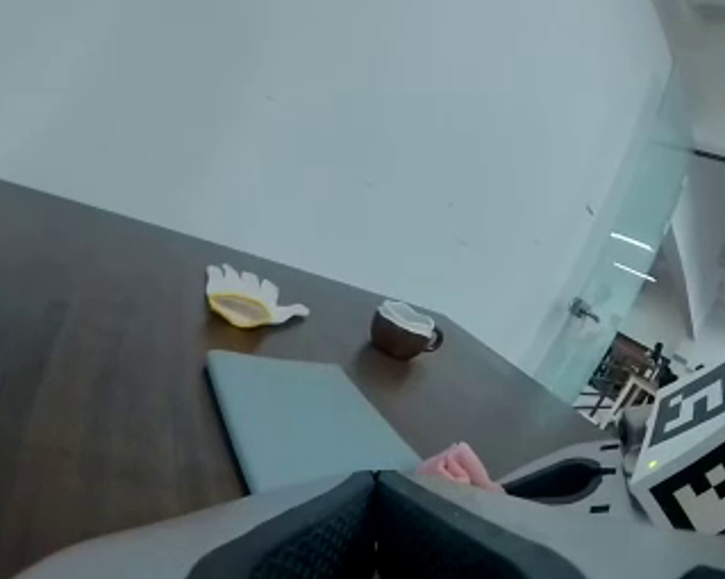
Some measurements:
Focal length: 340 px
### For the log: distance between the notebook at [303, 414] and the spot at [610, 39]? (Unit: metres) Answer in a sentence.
The notebook at [303, 414] and the spot at [610, 39] are 1.774m apart.

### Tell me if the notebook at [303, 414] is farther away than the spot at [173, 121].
nope

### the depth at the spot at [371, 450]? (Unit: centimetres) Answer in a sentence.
From the viewpoint of this photo, the spot at [371, 450] is 27.3cm away.

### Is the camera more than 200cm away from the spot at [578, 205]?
nope

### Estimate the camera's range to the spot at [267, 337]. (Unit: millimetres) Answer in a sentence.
Relative to the camera, the spot at [267, 337] sits at a depth of 417mm.

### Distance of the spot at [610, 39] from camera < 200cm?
yep

